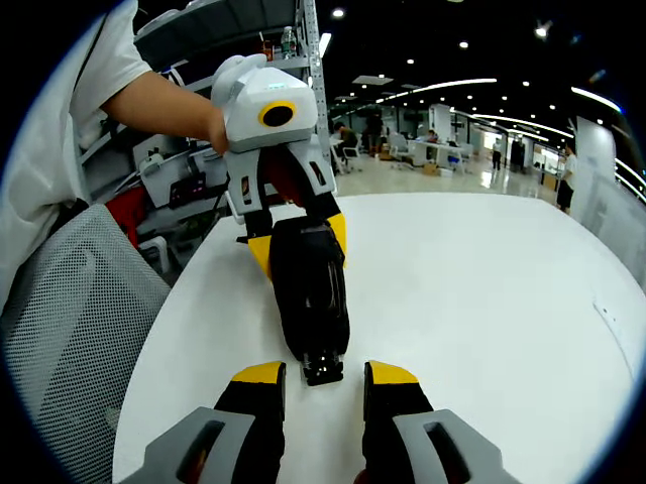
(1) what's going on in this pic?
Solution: A person's hand is working a white gripper with yellow-edged jaws that holds a black object over a white table, with a large open office behind.
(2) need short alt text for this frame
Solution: Gripper holding object in open office
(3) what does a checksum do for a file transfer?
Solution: It lets you check that the data arrived without being corrupted.
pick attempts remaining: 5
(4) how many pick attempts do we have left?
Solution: There are 5 pick attempts remaining.
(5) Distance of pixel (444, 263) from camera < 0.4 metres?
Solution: yes
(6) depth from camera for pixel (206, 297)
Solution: The camera is 0.225 metres from pixel (206, 297).
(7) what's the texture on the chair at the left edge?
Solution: It has a grey mesh weave of fine, closely spaced holes.
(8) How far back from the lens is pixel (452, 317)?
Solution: That's 0.170 metres.
